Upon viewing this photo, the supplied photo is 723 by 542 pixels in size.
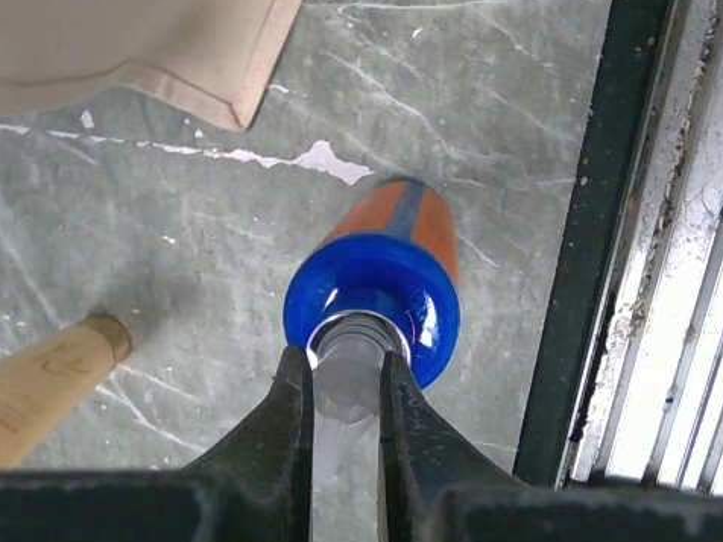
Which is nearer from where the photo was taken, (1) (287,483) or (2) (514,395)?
(1) (287,483)

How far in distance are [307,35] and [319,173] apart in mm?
67

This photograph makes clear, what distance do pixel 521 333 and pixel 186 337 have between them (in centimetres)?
18.7

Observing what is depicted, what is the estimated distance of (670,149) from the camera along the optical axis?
0.298 meters

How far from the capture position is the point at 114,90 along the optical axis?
1.012 feet

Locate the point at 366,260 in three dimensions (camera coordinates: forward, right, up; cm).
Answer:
(17.3, 0.2, 0.3)

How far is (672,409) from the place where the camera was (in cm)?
32.6

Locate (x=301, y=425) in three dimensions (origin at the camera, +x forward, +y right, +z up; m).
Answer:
(0.096, -0.010, -0.025)

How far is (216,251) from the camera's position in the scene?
1.060ft

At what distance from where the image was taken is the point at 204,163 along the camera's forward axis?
313 millimetres

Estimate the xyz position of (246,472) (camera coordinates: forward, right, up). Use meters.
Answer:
(0.077, -0.015, -0.026)

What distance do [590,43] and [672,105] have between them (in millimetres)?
51

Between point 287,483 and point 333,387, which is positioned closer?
point 287,483

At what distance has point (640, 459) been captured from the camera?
33.4 cm

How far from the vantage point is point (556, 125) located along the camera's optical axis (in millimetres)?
297

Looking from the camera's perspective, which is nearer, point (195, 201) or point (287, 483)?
point (287, 483)

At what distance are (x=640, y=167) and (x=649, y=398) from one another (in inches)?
4.96

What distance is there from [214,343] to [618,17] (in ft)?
0.880

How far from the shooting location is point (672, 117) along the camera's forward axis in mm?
294

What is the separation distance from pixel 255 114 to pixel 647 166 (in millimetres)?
201

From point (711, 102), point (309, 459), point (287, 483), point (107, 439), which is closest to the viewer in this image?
point (287, 483)

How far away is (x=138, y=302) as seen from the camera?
1.092 ft

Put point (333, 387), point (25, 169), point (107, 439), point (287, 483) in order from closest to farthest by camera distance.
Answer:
point (287, 483)
point (333, 387)
point (25, 169)
point (107, 439)
